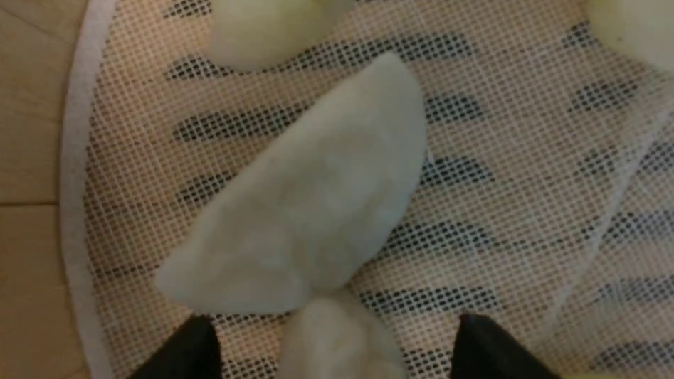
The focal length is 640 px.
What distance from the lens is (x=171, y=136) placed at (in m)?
0.136

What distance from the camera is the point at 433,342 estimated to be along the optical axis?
0.439 ft

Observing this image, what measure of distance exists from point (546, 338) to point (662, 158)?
0.042m

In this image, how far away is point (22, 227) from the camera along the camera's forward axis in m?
0.116

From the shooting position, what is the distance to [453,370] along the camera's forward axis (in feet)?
0.376

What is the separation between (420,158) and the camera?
12.3 centimetres

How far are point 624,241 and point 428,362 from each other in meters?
0.046

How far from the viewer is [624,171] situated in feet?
0.423

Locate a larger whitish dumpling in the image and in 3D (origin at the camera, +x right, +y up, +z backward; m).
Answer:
[312,207], at (-0.005, -0.003, -0.120)

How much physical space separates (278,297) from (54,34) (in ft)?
0.220

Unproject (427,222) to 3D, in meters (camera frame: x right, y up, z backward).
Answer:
(0.019, -0.007, -0.133)

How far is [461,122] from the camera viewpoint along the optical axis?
0.132 m

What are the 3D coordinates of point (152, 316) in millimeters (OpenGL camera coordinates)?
(-39, -27, -134)

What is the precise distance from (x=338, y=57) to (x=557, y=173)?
5.0cm

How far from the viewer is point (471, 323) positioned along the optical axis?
110 millimetres
